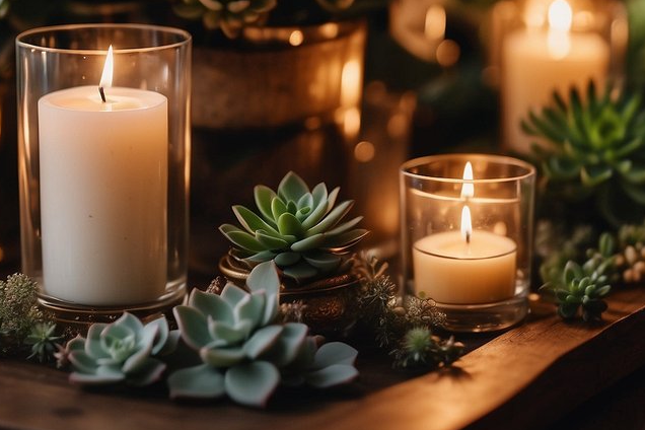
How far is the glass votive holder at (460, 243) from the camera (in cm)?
92.6
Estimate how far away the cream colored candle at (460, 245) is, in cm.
91.0
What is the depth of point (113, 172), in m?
0.90
